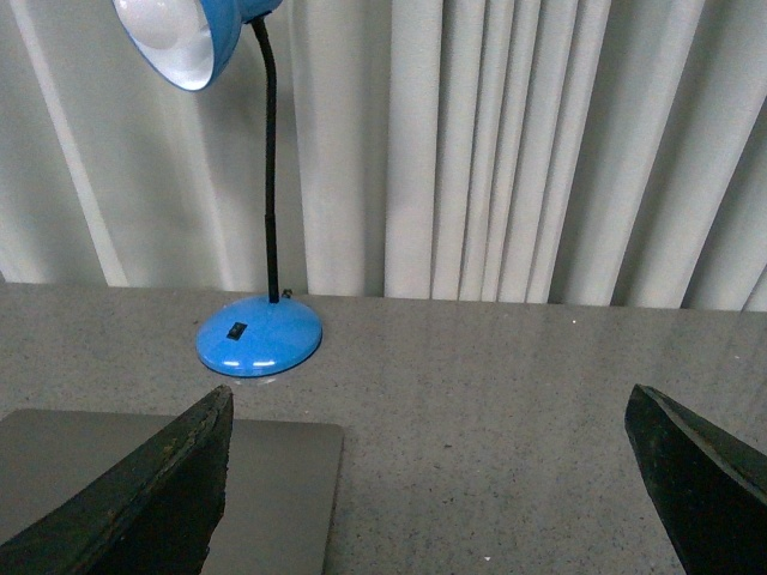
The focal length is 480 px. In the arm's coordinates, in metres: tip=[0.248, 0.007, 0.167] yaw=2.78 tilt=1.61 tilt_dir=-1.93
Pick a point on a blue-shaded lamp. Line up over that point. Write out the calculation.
Blue-shaded lamp: at (265, 334)
Going straight down, the gripper lands: below the image
Offset right in the image ≈ -0.143 m
Offset up in the image ≈ 0.359 m
Image right, in the arm's axes = (cos(yaw), sin(yaw)) = (cos(2.78), sin(2.78)) = (-0.935, 0.354)
Image up, in the arm's axes = (-sin(yaw), cos(yaw)) = (-0.354, -0.935)
Move = offset right · image right + offset up · image up = -0.143 · (-0.935, 0.354) + 0.359 · (-0.354, -0.935) = (0.007, -0.386) m
Goal = tip + move = (0.248, 0.007) + (0.007, -0.386) = (0.255, -0.379) m
Distance to move = √(0.007² + (-0.386)²) = 0.386 m
Lined up already (within 0.02 m)? 0.386 ≥ 0.02, so no
